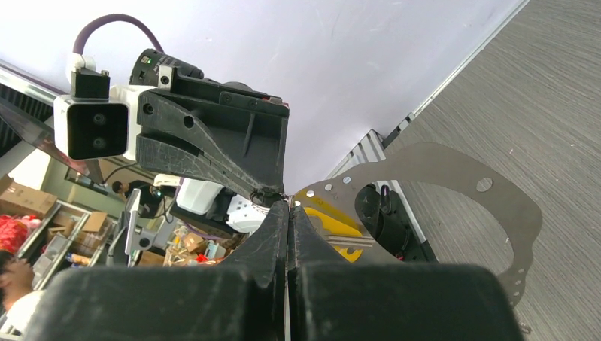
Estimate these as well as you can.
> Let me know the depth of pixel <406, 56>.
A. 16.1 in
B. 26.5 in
B
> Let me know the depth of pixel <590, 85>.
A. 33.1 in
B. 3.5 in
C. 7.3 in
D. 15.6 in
D
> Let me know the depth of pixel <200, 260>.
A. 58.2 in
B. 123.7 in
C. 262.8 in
B
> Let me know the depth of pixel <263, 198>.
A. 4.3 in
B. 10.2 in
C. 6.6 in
C
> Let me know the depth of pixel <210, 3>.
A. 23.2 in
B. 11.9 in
A
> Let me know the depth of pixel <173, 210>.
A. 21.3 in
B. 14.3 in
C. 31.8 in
A
